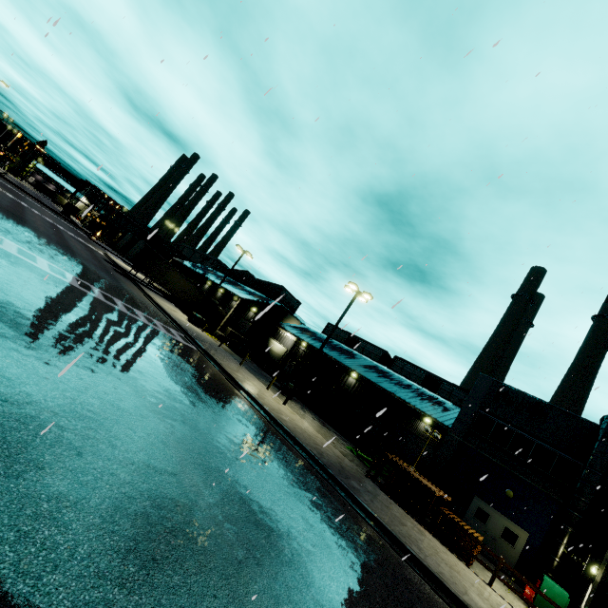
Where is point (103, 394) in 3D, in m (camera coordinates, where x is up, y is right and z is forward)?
(-2.15, -4.77, 7.22)

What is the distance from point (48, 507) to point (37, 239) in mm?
23711

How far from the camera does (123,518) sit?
4363 millimetres

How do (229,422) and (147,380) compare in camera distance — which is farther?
(229,422)

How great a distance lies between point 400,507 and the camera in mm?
14961

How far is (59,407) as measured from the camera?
5754 mm

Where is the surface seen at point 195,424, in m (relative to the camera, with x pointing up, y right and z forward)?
(-3.59, -3.25, 9.09)

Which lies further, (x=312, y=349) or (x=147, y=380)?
(x=312, y=349)

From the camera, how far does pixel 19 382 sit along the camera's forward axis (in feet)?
18.6

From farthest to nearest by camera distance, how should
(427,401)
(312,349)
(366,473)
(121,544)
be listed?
(312,349) → (427,401) → (366,473) → (121,544)

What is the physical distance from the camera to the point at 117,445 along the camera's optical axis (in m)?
5.81

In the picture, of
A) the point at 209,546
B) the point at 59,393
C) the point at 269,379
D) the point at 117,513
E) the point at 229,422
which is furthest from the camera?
the point at 269,379

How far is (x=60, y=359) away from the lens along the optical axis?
7.46m

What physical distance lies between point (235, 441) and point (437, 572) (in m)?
7.78

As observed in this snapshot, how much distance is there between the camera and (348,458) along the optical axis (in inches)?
751

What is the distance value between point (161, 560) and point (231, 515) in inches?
84.4

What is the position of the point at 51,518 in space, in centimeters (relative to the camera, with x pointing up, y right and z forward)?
(-261, -307, 370)

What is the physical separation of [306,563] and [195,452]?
343 centimetres

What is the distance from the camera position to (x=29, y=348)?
704cm

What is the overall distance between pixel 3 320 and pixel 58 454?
4.90m

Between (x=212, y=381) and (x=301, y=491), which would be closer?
(x=301, y=491)

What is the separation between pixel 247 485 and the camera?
7629 millimetres

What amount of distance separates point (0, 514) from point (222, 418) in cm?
804
